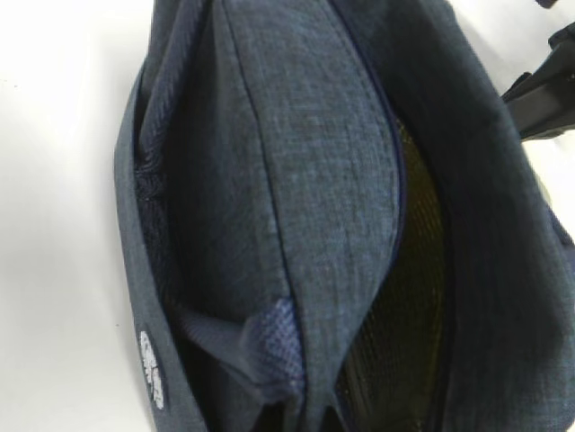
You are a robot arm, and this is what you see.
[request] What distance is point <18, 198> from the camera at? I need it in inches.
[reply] I'd estimate 12.2 inches.
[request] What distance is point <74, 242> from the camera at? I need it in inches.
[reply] I'd estimate 12.2 inches.
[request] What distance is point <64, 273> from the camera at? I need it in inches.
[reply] I'd estimate 11.9 inches.
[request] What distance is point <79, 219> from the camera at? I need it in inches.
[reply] I'd estimate 12.4 inches.
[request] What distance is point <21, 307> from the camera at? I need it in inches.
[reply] I'd estimate 11.5 inches.
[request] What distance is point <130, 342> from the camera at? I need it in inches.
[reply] I'd estimate 11.8 inches.
